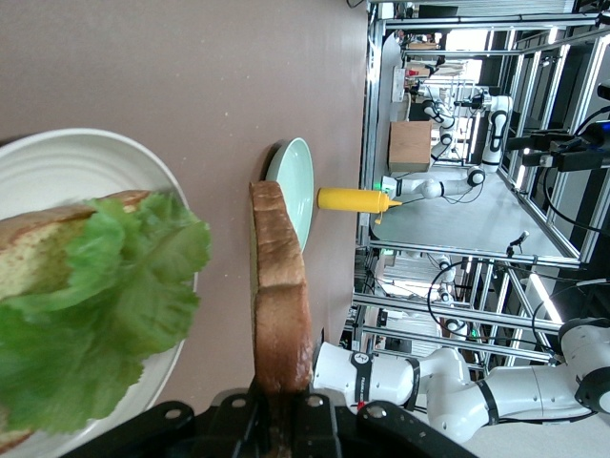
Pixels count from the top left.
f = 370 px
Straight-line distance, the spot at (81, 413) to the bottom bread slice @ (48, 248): 3.7 inches.
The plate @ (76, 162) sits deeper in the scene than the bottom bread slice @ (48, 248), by 1.1 inches.
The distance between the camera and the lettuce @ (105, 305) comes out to 8.1 inches.
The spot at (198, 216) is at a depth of 14.1 inches.
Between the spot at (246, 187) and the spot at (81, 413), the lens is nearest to the spot at (81, 413).
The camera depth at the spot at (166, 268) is 9.6 inches.
